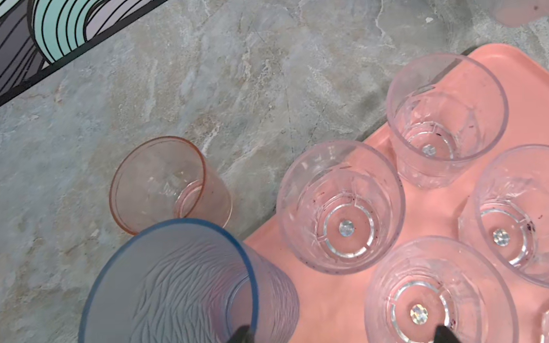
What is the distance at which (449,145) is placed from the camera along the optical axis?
0.937 ft

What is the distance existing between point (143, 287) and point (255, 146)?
0.182 m

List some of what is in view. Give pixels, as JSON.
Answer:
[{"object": "blue glass", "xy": [170, 322]}, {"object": "pink glass", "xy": [170, 184]}]

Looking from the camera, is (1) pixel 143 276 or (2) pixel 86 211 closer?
(1) pixel 143 276

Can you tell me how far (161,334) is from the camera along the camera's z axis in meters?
0.207

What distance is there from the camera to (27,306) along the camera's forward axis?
0.359 meters

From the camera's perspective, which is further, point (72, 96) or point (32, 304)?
point (72, 96)

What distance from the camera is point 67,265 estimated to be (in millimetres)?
363

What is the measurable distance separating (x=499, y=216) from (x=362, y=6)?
10.61 inches

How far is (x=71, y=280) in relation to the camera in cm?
35.6

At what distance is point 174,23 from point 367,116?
275mm

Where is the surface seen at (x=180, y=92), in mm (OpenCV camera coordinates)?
(-101, -85, 400)

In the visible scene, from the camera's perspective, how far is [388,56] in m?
0.342

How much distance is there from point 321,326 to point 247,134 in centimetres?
18.8

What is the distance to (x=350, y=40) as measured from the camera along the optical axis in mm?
362

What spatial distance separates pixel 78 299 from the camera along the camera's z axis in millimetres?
348

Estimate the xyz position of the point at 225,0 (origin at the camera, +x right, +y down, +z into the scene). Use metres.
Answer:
(-0.059, -0.206, 0.433)

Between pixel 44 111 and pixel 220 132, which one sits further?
pixel 44 111
